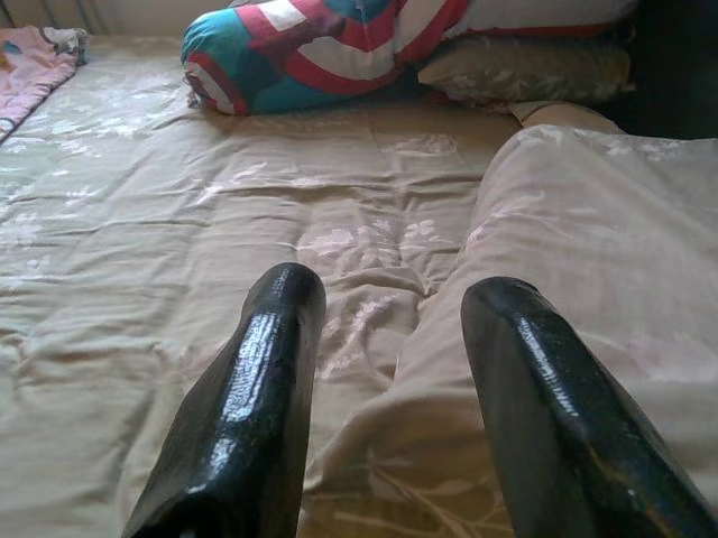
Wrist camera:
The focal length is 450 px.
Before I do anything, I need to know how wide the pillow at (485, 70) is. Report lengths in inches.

About 4.2 in.

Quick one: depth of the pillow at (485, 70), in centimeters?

About 79.7 cm.

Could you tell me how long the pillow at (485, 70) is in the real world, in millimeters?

About 391 mm.

